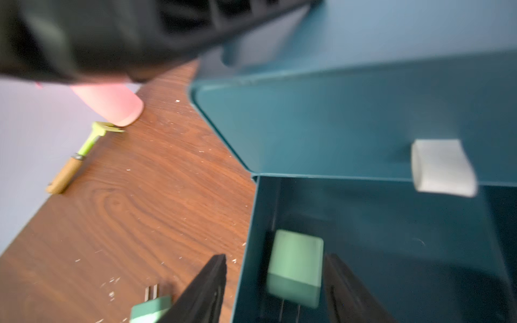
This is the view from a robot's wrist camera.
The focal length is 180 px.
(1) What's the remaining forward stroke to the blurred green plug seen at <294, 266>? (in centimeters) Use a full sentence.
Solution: To be level with the blurred green plug seen at <294, 266>, the gripper must still advance 2.8 cm.
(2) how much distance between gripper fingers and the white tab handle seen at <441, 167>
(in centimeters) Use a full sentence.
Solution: The gap between the jaw tips and the white tab handle seen at <441, 167> is about 8.5 cm.
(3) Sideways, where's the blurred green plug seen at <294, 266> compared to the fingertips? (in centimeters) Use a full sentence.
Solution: Compared with the fingertips, the blurred green plug seen at <294, 266> sits off to the side by 2.2 cm to the right.
